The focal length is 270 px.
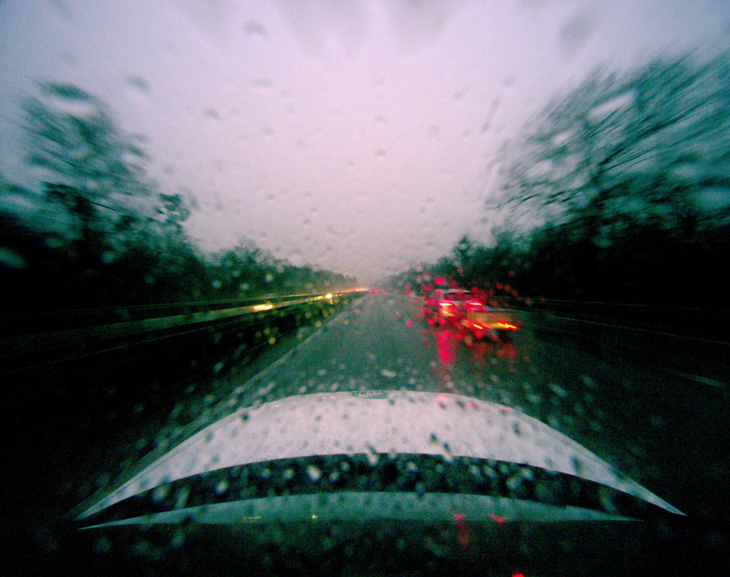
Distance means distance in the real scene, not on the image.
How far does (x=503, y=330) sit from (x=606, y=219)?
25.1 metres

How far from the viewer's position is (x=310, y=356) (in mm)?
6242

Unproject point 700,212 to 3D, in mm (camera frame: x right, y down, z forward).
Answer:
(24183, -5375, 19998)

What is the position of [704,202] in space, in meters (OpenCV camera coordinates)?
(24.50, -6.11, 20.03)

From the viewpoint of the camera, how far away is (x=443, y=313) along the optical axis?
34.8 ft

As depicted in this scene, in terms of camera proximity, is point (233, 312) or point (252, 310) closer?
point (233, 312)

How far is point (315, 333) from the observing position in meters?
9.67

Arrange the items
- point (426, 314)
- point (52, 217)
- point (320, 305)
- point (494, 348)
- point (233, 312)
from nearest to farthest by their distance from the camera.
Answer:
point (494, 348) < point (233, 312) < point (426, 314) < point (320, 305) < point (52, 217)

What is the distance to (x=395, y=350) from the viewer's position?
6662 mm

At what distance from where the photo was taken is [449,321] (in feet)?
33.0

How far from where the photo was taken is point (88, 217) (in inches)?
1231

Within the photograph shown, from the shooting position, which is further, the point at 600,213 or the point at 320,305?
the point at 600,213

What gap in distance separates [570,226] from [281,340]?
30.5m

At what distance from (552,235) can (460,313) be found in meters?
24.4

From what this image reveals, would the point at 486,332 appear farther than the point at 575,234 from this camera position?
No

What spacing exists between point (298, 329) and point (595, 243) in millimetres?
31035

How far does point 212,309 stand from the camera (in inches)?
263

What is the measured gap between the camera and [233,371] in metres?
5.33

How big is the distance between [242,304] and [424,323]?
24.0ft

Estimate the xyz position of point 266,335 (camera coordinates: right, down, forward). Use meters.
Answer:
(-3.11, 1.44, 8.17)

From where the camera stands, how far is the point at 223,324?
6918mm

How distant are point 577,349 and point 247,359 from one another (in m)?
7.72

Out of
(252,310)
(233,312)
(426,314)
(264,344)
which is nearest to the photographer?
(264,344)
